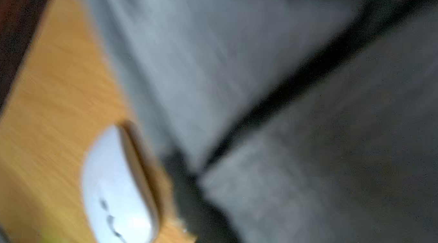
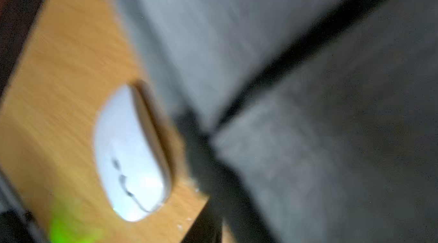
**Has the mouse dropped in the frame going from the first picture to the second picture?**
no

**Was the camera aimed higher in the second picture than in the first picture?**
no

